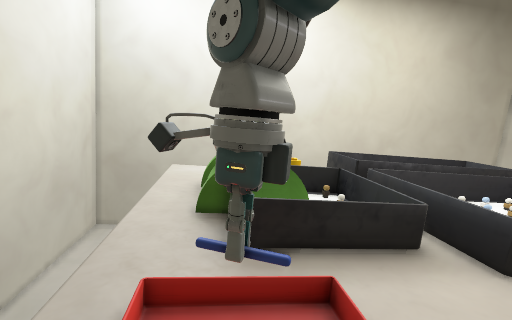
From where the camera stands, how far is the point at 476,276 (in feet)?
1.858

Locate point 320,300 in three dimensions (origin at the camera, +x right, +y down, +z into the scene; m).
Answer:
(0.105, 0.229, 0.431)

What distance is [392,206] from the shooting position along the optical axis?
2.084ft

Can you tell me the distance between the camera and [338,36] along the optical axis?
2.382 metres

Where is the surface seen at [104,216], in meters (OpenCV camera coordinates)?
(-1.338, 0.499, 2.331)

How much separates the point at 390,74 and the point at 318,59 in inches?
28.83

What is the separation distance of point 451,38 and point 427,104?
652 millimetres

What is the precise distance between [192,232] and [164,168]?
5.939ft

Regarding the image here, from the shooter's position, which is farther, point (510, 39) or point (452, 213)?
point (510, 39)

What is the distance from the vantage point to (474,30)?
2.569 m

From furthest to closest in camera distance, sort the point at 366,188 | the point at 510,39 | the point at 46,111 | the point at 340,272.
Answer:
the point at 510,39 → the point at 46,111 → the point at 366,188 → the point at 340,272

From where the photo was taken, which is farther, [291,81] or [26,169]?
[291,81]

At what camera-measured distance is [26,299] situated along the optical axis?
1.380m

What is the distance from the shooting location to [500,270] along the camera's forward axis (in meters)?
0.585

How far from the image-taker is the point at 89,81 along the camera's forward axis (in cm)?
204.9

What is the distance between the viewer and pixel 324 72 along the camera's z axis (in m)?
2.416

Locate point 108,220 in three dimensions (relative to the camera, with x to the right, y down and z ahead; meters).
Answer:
(-1.309, 0.537, 2.342)

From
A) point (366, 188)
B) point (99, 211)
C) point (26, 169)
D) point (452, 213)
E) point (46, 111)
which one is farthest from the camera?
point (99, 211)

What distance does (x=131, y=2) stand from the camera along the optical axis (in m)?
2.095

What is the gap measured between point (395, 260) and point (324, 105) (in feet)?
6.653

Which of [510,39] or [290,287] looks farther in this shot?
[510,39]

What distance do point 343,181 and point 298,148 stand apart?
4.706 feet

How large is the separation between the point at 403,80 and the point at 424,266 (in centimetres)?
243.2
